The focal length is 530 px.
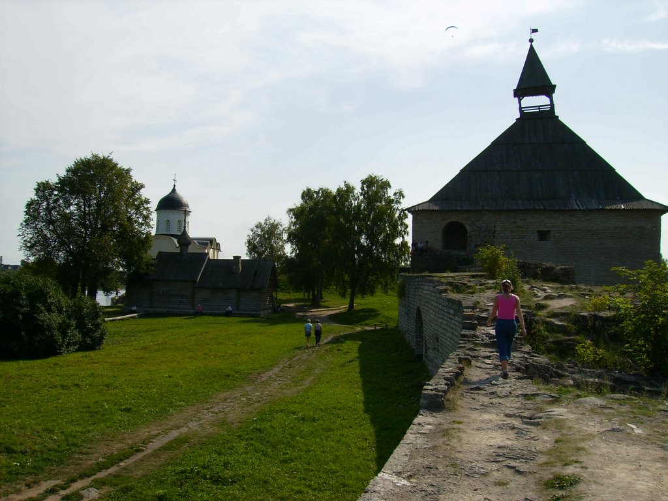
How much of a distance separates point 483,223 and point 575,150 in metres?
6.62

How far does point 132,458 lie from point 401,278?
14625mm

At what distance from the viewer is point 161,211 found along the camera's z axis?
57688mm

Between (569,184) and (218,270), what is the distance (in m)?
24.2

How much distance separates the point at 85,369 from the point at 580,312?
13.5m

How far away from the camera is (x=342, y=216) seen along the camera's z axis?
3609 cm

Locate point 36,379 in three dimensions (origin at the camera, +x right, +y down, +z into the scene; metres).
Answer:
(-7.83, 3.41, 13.90)

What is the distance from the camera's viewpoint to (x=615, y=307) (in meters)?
8.41

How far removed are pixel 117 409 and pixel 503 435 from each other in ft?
28.6

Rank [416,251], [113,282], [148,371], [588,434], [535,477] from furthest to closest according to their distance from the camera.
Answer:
[113,282] → [416,251] → [148,371] → [588,434] → [535,477]

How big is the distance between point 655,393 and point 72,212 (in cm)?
3495

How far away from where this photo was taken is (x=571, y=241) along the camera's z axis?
23469mm

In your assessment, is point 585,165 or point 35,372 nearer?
point 35,372

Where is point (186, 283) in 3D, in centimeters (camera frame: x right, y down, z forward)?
(-1055, 236, 3784)

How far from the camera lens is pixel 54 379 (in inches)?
547

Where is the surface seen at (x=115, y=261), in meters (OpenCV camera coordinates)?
(-14.54, 0.72, 35.16)

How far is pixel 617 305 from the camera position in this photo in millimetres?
7824

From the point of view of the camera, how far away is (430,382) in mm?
5746

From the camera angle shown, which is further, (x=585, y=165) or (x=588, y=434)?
(x=585, y=165)

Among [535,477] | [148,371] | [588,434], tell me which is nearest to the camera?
[535,477]

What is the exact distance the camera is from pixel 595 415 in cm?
489

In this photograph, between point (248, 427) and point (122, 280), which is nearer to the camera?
point (248, 427)

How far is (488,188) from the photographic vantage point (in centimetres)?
2498
